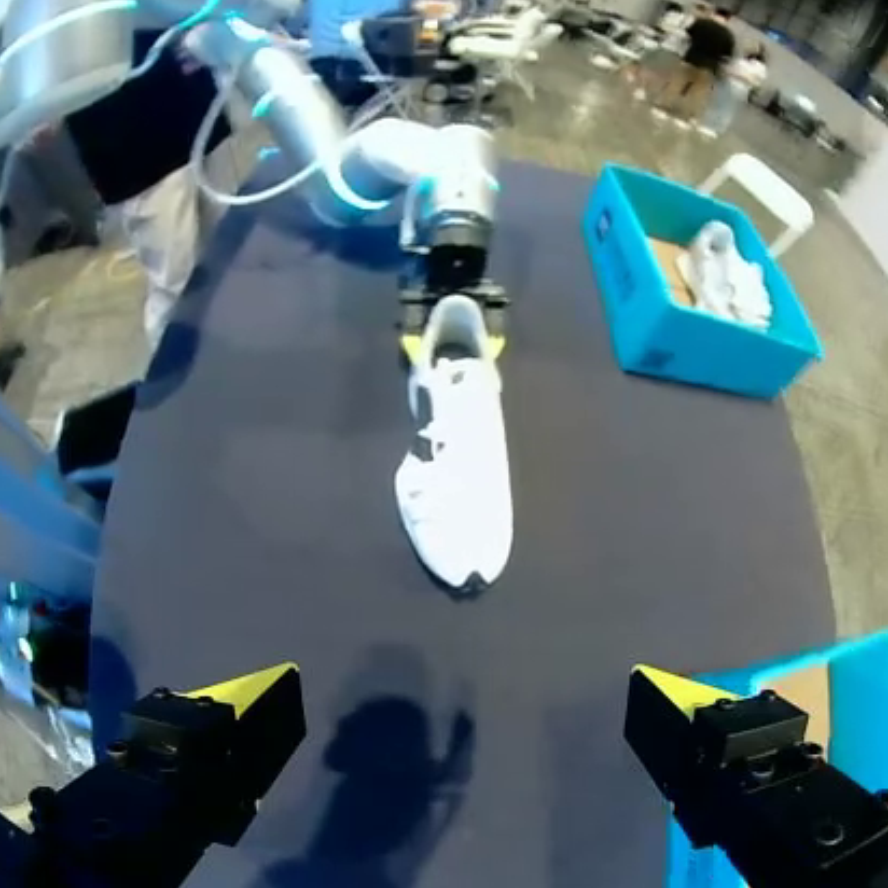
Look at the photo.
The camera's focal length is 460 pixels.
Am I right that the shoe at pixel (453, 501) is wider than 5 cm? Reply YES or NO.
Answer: YES.
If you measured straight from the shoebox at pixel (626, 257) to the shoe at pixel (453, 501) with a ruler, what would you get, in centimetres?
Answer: 43.7 cm.
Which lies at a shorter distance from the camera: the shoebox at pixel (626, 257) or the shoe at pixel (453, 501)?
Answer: The shoe.
